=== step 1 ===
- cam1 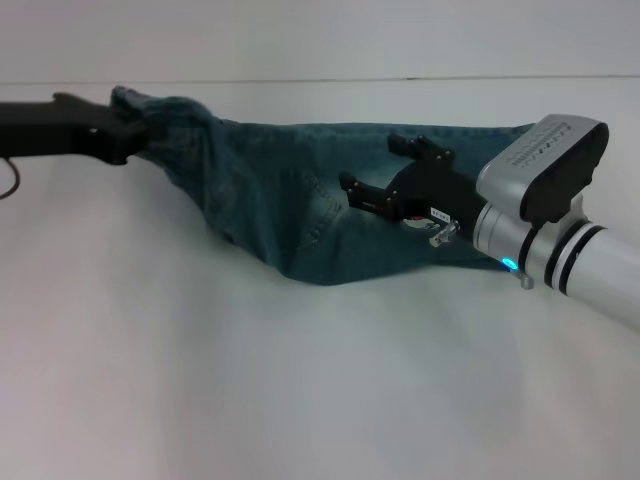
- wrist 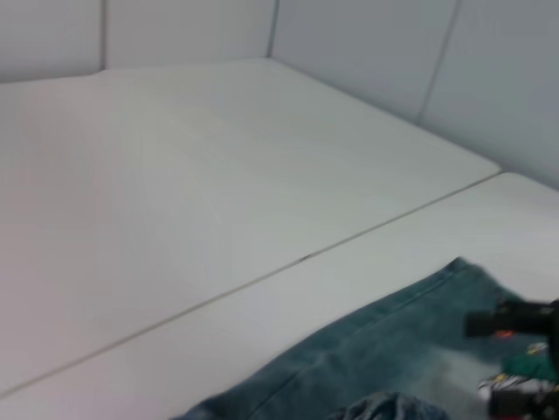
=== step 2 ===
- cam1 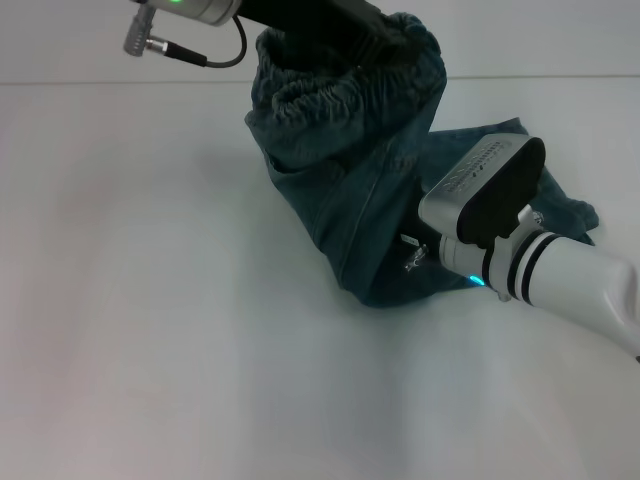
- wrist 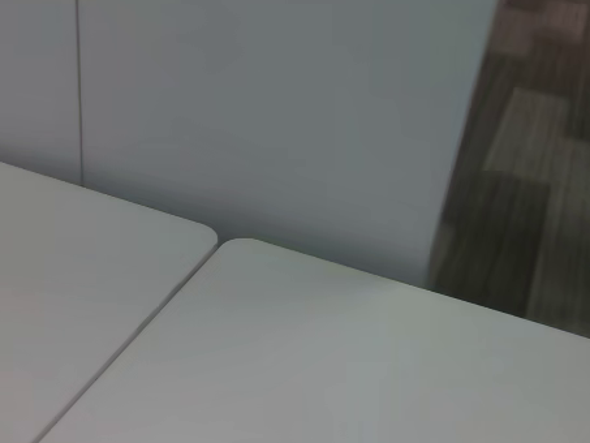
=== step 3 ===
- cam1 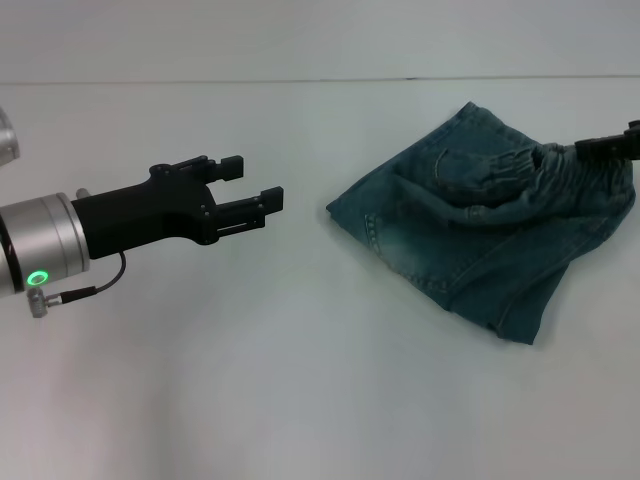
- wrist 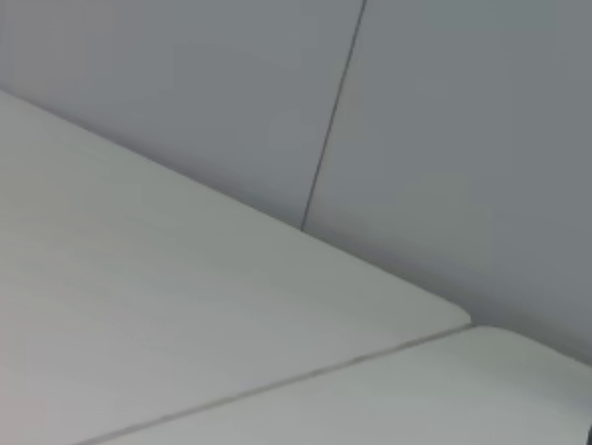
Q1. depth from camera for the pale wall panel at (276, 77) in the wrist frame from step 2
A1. 75.4 cm

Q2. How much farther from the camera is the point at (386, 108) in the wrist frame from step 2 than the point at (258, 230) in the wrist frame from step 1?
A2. 13.3 cm

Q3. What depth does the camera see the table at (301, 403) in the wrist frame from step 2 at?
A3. 61.4 cm

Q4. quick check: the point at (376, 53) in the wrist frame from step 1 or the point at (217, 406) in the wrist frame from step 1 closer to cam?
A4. The point at (217, 406) in the wrist frame from step 1

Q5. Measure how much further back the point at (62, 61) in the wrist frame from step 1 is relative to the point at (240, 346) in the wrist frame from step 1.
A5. 44.7 cm

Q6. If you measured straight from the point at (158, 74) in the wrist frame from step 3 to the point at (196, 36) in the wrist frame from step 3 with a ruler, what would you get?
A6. 5.5 cm

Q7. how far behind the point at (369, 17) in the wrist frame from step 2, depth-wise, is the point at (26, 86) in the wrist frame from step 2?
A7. 15.0 cm

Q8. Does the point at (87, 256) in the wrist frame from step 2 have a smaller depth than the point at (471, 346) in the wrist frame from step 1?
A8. No

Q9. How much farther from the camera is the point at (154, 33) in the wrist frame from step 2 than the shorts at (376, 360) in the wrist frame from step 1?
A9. 32.1 cm

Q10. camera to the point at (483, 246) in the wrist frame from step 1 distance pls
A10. 65.1 cm

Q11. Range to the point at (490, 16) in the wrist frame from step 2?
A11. 67.2 cm

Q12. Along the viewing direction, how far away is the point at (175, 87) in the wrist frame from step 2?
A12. 79.4 cm

